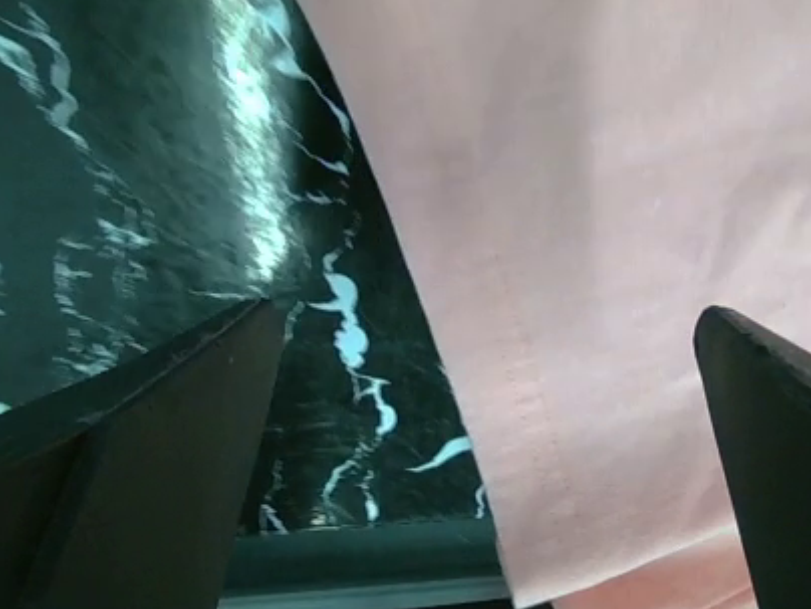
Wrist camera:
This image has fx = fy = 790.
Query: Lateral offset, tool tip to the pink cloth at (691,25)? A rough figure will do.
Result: To line the gripper up with the pink cloth at (691,25), it needs to move 0.05 m to the right.
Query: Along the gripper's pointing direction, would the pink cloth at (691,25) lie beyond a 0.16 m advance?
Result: no
